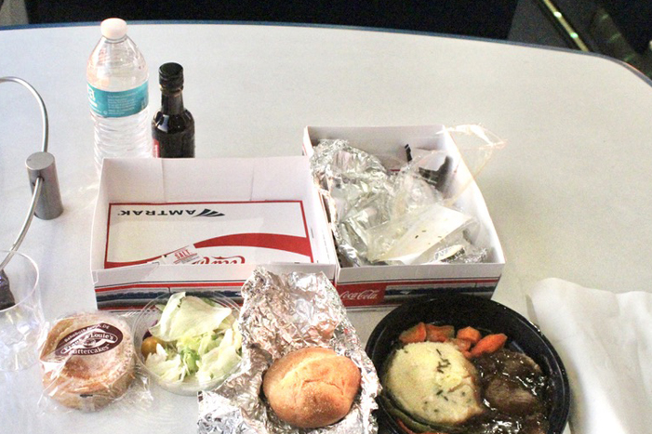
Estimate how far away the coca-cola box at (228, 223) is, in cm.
107.8
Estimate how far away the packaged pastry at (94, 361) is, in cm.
87.8
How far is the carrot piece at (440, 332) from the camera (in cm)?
94.7
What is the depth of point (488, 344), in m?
0.93
